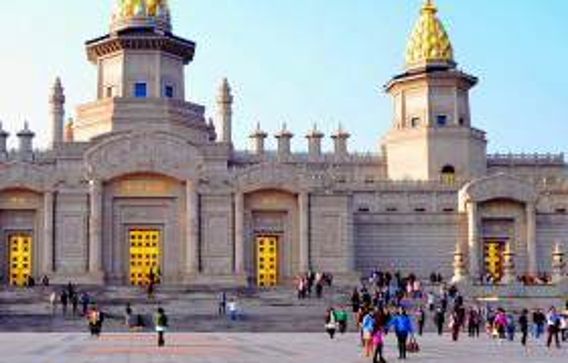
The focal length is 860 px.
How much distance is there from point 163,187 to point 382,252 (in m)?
15.6

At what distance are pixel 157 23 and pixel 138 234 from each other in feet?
60.8

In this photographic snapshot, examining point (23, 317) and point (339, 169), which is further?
point (339, 169)

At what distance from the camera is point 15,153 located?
63158 mm

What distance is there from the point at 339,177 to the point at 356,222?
9345mm

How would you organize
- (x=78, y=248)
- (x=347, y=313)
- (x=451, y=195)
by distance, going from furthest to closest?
(x=451, y=195), (x=78, y=248), (x=347, y=313)

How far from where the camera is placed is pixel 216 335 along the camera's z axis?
1299 inches

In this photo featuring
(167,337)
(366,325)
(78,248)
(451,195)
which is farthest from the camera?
(451,195)

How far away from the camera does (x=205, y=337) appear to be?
31.5 meters

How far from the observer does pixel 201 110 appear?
2442 inches

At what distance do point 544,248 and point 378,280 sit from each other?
50.3ft

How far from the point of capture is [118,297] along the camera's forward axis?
4239cm

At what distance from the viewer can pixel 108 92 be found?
61.0 m

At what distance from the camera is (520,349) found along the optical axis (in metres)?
27.9

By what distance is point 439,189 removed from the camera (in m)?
61.2

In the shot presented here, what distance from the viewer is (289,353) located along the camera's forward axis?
76.8 feet

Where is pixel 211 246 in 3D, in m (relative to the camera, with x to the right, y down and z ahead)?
(-4.28, 3.85, 51.12)

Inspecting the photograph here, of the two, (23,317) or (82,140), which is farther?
(82,140)

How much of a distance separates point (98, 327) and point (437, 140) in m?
40.4

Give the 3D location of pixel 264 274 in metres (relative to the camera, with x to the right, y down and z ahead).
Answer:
(-1.21, 5.63, 52.34)

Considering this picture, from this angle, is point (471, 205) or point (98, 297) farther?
point (471, 205)

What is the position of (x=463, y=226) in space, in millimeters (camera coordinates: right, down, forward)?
(11301, 2935, 58108)

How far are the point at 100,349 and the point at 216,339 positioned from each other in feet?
22.6
